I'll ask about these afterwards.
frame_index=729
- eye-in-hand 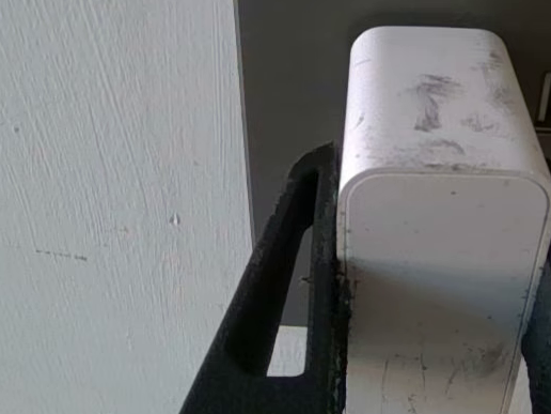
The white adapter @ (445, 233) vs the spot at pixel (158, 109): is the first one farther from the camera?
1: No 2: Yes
1
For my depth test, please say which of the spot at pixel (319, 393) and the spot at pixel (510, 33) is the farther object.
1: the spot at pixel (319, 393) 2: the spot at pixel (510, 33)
2
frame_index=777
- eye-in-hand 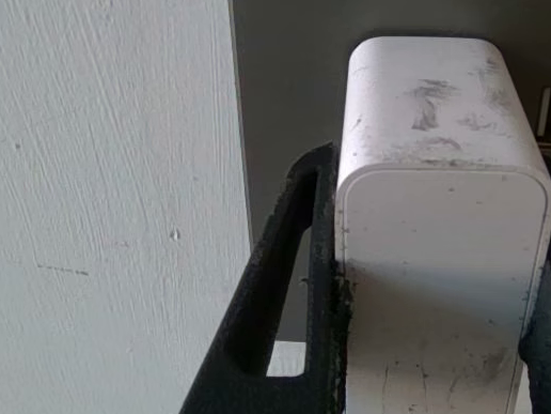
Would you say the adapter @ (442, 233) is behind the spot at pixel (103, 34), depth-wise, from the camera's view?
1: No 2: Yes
1
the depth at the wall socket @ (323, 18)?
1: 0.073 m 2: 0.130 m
2
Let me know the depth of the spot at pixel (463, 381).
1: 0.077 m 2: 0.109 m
2
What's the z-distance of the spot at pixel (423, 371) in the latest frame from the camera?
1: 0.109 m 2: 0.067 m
1
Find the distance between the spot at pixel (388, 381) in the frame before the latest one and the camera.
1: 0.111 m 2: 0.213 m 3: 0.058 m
1
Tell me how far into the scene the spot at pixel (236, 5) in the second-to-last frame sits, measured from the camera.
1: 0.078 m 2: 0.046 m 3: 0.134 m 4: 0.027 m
3
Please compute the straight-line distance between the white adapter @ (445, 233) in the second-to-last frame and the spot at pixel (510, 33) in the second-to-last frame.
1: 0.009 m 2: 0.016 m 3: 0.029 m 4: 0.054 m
4
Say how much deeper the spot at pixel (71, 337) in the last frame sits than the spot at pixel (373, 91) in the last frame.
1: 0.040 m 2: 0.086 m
2
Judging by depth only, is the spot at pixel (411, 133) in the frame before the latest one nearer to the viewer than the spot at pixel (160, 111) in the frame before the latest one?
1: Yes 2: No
1
